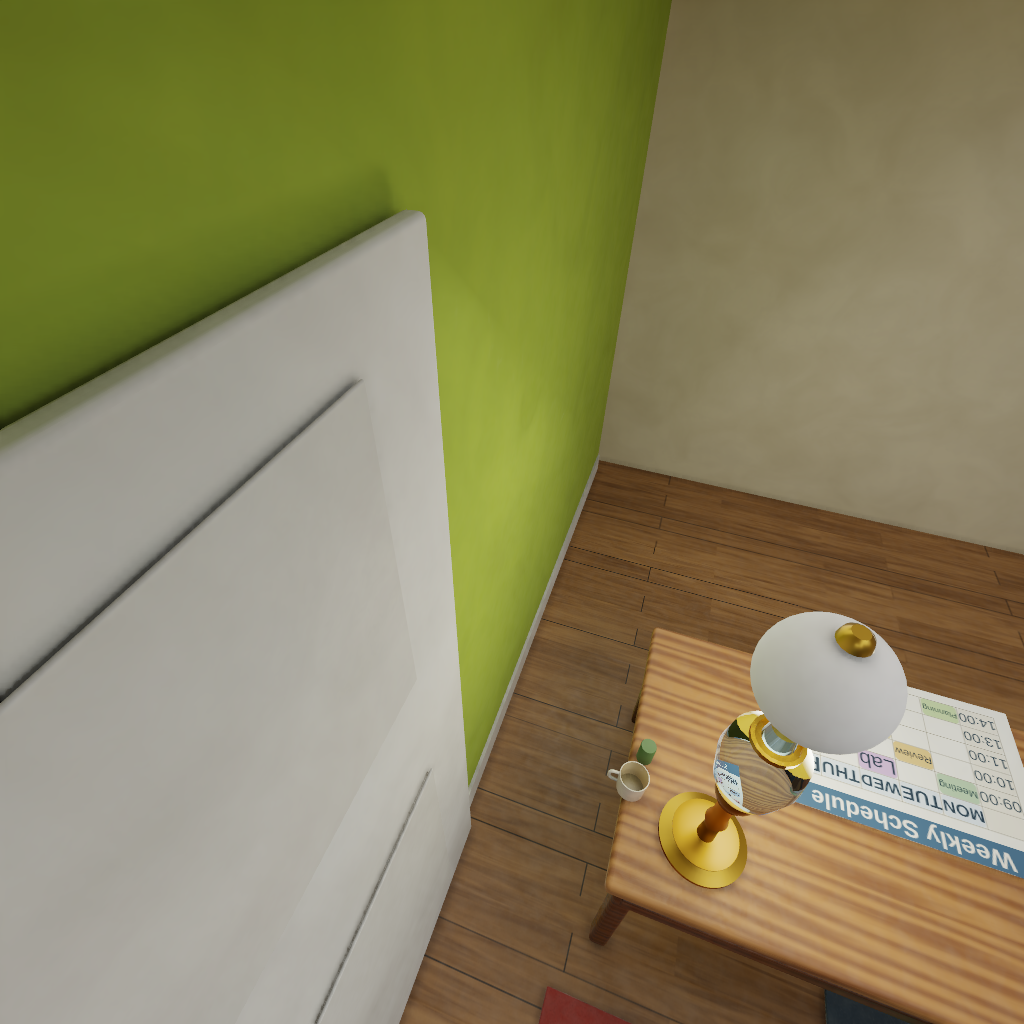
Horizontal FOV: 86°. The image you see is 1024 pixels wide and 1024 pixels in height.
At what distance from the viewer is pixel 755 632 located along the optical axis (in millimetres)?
3307

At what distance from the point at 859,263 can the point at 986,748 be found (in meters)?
2.49

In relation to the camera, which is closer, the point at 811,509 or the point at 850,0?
the point at 850,0

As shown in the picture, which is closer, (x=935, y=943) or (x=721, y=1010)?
(x=935, y=943)

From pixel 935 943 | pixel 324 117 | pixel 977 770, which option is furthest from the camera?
pixel 977 770

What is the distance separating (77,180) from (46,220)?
0.130ft

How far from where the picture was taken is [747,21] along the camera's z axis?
260.9cm

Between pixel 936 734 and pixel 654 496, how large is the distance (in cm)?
238.9

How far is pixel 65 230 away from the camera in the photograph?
40.0 centimetres

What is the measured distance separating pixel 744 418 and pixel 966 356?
4.045 feet

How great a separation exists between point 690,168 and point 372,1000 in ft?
12.58

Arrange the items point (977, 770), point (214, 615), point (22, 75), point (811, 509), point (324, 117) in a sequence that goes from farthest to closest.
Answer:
point (811, 509), point (977, 770), point (324, 117), point (214, 615), point (22, 75)

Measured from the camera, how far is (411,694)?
1.23 m

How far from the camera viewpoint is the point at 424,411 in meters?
0.94

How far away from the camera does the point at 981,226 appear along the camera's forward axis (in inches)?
110.37

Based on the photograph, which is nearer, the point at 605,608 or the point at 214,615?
the point at 214,615

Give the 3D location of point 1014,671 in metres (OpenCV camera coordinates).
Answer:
(2.872, 0.912, 3.153)

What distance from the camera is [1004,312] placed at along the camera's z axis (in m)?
3.00

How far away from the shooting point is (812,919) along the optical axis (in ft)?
5.41

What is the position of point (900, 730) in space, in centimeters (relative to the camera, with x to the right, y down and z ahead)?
(146.3, 82.3, 207.8)

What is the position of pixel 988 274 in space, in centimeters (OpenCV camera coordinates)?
(252.1, -125.6, 291.8)

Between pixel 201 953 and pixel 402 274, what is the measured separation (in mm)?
897

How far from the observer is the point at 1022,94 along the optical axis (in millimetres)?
2470
